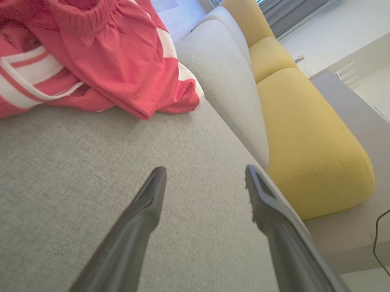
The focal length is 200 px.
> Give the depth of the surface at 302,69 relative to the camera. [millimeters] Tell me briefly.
The depth of the surface at 302,69 is 1997 millimeters.
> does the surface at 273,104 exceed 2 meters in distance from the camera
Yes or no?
no
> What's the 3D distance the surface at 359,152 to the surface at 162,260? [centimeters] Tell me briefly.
The surface at 162,260 lies at a distance from the surface at 359,152 of about 83.3 centimeters.
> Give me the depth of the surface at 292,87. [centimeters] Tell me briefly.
The distance from the camera to the surface at 292,87 is 125.8 centimeters.
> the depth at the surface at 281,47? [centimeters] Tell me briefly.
Along the camera's viewing axis, the surface at 281,47 is 200.9 centimeters out.
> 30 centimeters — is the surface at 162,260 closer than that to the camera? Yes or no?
yes
